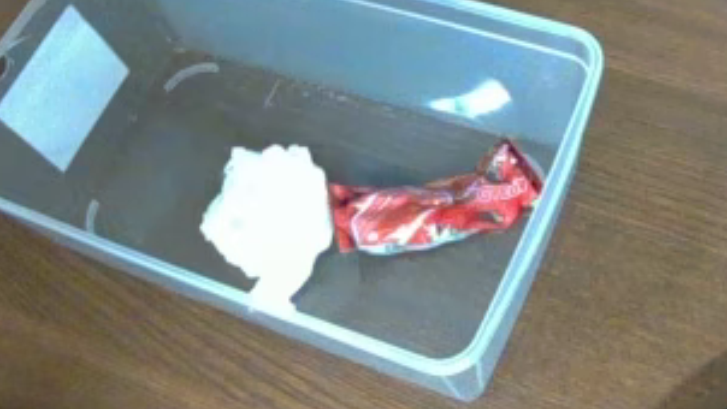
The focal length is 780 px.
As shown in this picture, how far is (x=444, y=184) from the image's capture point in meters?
0.45

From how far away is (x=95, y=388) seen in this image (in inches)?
18.14

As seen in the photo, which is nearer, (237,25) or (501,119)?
(501,119)

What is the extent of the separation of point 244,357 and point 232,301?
0.208 feet

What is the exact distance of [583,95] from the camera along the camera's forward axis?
1.186 ft

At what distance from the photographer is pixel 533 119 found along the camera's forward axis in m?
0.45

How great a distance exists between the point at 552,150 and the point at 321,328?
0.585 feet

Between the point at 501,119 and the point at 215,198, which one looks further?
the point at 215,198

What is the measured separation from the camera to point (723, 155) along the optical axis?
0.44 meters

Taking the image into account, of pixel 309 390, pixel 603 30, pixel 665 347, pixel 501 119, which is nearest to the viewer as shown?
pixel 665 347

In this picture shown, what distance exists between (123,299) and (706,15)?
403 mm

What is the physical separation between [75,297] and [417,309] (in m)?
0.21

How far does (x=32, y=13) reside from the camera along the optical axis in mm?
486

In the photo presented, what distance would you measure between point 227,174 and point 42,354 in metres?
0.15

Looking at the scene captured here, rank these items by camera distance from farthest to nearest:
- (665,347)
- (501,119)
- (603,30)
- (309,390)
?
(603,30) > (501,119) > (309,390) > (665,347)

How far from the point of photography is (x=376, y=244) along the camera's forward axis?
17.31 inches

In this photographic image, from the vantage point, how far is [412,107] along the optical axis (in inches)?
19.60

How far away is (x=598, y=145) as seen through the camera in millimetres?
463

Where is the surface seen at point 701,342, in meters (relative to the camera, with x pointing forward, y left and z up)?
(0.390, -0.178, -0.072)

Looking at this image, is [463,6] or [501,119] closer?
[463,6]

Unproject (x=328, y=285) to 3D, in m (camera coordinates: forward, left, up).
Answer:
(0.455, 0.019, -0.047)

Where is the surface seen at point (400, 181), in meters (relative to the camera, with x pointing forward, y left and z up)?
(0.476, -0.024, 0.013)

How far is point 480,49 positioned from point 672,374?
0.655 ft
